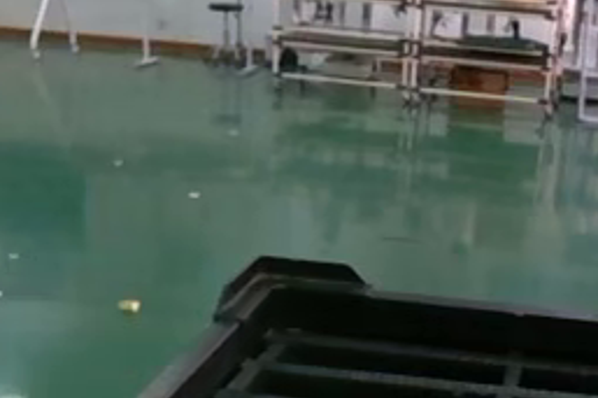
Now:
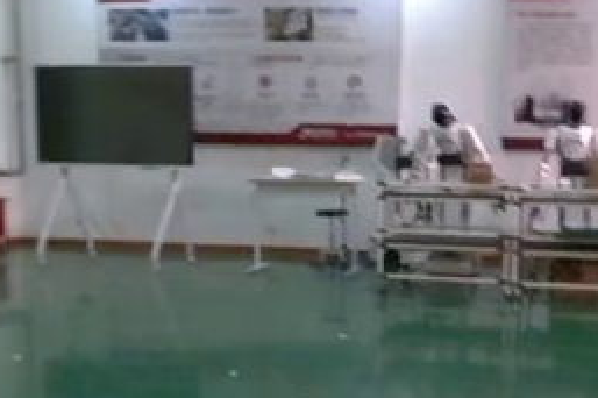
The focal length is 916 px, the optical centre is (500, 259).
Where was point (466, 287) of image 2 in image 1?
[365, 91]
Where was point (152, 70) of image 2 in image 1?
out of view
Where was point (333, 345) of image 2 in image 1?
[225, 141]
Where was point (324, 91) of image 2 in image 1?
out of view
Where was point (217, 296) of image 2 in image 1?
[103, 88]
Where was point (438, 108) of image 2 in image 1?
out of view
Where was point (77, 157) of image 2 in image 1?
out of view
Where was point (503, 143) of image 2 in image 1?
out of view
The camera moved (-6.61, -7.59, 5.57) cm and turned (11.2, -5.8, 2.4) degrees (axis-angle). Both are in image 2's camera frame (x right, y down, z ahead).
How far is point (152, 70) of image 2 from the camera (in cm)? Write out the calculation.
Match in image 1: out of view, so can't triangulate
Depth ≈ 703.4 cm
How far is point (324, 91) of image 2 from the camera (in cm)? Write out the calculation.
Match in image 1: out of view, so can't triangulate
Depth ≈ 734.8 cm
